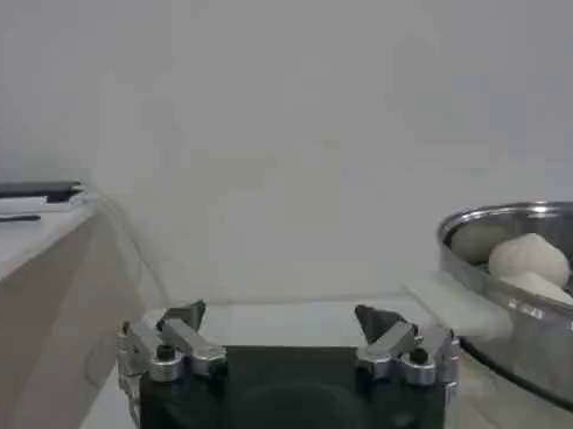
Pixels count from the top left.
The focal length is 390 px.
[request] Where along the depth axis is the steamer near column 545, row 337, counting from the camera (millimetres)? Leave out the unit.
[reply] 268
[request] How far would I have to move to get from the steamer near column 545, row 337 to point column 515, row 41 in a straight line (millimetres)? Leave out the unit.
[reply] 511
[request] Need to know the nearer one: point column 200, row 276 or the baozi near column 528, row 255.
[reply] baozi near column 528, row 255
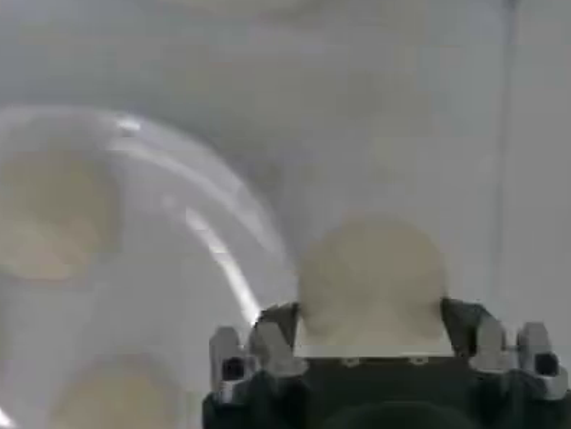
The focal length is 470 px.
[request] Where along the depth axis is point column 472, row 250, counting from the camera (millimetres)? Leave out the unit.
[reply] 443
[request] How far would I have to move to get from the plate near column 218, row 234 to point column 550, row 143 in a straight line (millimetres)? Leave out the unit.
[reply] 364
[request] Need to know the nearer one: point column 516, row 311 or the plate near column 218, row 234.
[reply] plate near column 218, row 234
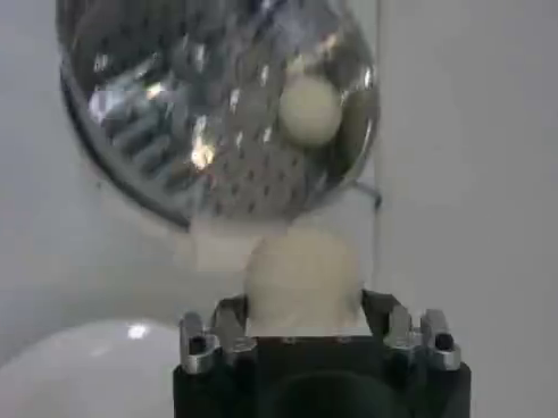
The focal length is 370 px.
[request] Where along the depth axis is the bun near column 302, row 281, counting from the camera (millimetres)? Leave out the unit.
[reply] 193
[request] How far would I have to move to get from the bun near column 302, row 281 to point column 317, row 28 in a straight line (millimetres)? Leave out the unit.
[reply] 338
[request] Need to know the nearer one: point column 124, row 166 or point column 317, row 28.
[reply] point column 124, row 166
